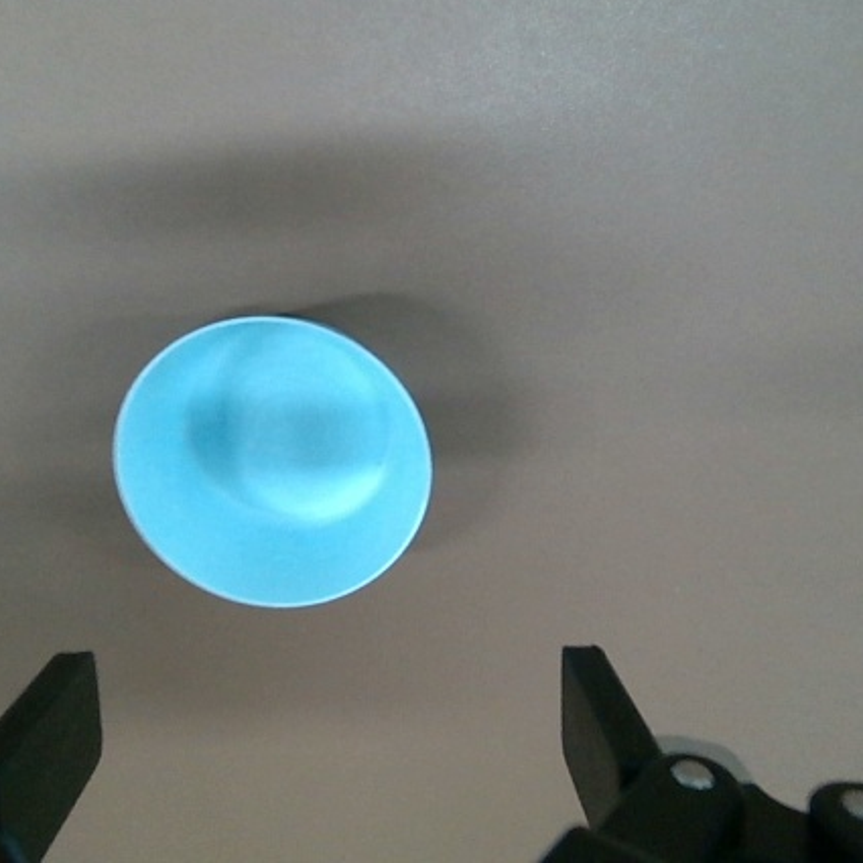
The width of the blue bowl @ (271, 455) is 12.0 cm.
